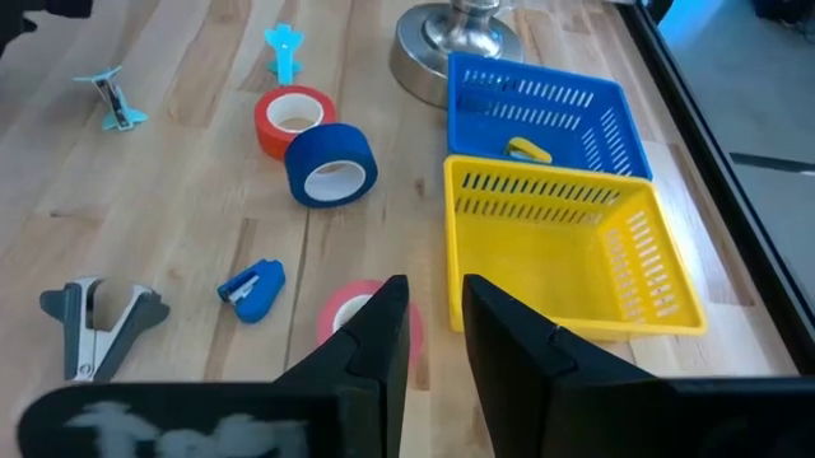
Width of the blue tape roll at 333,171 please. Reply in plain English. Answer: 5.6 centimeters, roughly.
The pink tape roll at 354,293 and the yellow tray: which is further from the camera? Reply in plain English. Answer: The yellow tray is further away.
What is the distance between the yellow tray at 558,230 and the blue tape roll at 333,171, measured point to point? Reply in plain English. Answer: Looks like 18.1 centimeters.
